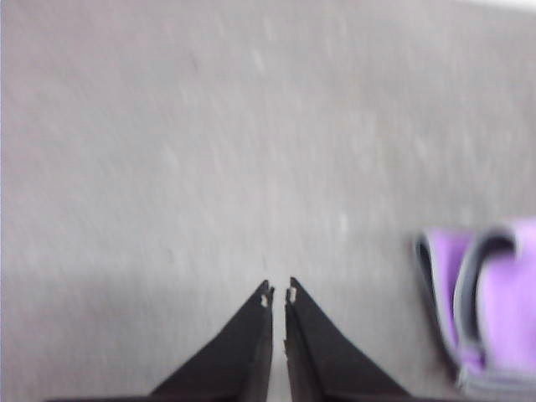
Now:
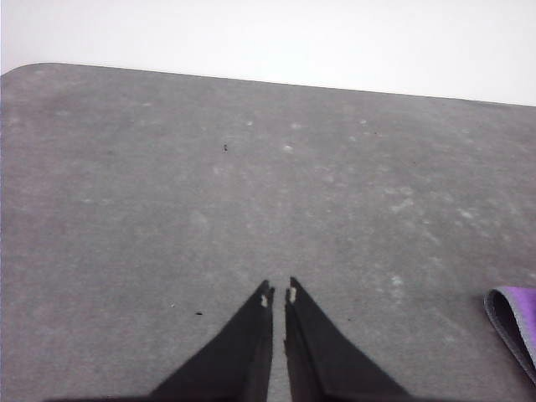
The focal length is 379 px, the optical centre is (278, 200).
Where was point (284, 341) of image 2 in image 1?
on the gripper
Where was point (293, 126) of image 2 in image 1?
[265, 29]
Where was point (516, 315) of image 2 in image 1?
[431, 256]
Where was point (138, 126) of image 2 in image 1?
[98, 35]
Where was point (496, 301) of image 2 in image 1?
[420, 239]
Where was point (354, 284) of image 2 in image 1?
[307, 222]
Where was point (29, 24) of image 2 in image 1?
out of view
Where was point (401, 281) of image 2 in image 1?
[347, 218]
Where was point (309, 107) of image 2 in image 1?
out of view
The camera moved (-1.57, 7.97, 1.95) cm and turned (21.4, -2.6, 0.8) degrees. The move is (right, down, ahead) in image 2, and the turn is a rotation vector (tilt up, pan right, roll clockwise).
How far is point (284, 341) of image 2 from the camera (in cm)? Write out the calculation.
Match in image 1: it moves with the camera, so can't triangulate
Estimated depth ≈ 11.4 cm
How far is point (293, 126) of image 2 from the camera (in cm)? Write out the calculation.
Match in image 1: (265, 29)
Lens distortion: small
With the camera's turn undone = (265, 29) rotated by (-21.4, 2.6, -0.8) degrees = (282, 181)
Parallax in y = 181 - 126 = 55 px
Pixels from centre = 181 - 200 = -19 px
Depth = (focal length * move down - pixels from centre * move ahead) / parallax = (379 * 7.97 - (-19) * 1.95) / 55 = (3020.63 - (-37.05)) / 55 = 3057.68 / 55 = 55.6 cm
